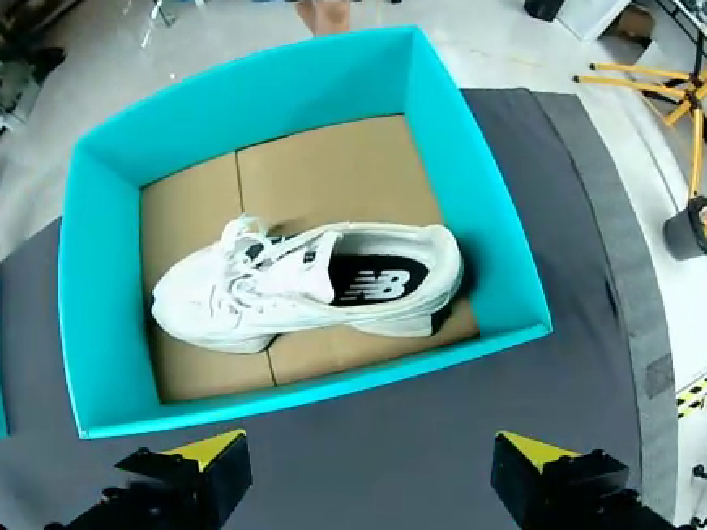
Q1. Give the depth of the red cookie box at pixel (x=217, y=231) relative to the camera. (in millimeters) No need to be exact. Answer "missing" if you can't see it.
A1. missing

Q2. Which is closer to where the photo was taken from, the white shoe at pixel (x=310, y=287) or point (x=278, y=140)? Answer "missing" if you can't see it.
A2. white shoe at pixel (x=310, y=287)

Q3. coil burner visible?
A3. no

Q4. Calculate the distance from point (x=438, y=315) to point (x=198, y=307). (in millimeters) No need to be exact.
A4. 225

